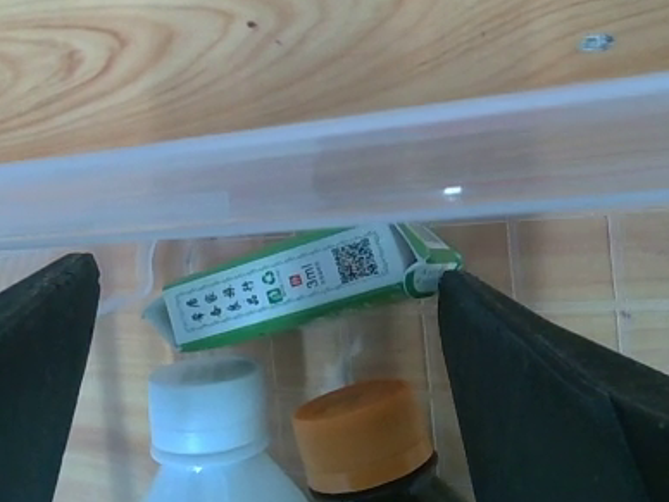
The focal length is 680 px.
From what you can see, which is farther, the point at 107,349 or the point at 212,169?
the point at 107,349

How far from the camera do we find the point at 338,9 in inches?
6.76

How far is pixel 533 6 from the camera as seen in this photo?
0.158 metres

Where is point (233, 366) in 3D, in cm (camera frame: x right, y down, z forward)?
(-2.5, 2.8, 16.7)

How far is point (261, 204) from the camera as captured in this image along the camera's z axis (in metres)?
0.176

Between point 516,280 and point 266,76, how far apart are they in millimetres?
83

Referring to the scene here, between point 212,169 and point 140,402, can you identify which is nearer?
point 212,169

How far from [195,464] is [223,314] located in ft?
0.128

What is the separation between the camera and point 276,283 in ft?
0.466

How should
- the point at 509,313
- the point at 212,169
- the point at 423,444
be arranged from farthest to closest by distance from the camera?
the point at 212,169
the point at 423,444
the point at 509,313

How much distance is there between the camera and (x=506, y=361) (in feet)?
0.366

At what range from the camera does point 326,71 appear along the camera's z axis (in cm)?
17.5

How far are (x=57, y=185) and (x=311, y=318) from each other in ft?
0.320

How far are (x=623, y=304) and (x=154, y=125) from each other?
13.2cm

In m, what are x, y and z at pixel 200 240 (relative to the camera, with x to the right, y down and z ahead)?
(-0.038, -0.003, 0.191)

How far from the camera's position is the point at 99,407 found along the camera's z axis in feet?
0.691

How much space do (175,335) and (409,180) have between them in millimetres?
68

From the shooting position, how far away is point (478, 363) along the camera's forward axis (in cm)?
12.5

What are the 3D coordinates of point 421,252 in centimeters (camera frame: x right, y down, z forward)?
(1.7, 0.0, 14.1)

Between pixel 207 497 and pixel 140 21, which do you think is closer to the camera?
pixel 207 497

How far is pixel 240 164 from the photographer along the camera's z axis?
177 mm

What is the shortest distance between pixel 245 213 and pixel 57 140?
73 millimetres

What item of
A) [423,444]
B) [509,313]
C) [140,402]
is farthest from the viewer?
[140,402]
